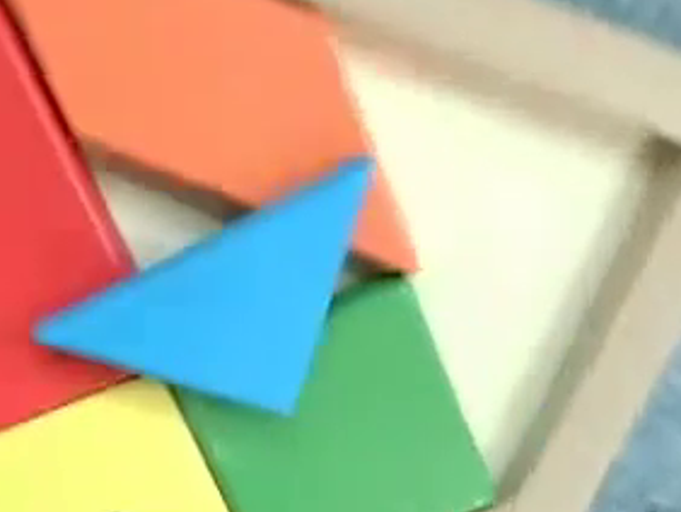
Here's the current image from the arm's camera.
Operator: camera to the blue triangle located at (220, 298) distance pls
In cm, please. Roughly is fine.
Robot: 14 cm
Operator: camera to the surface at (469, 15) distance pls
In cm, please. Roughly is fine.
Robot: 14 cm
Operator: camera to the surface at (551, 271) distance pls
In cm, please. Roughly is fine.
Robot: 15 cm
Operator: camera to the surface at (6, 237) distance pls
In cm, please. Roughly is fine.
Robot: 14 cm
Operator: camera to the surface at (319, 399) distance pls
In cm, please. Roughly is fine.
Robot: 15 cm
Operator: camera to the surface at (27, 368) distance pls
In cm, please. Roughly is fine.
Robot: 14 cm
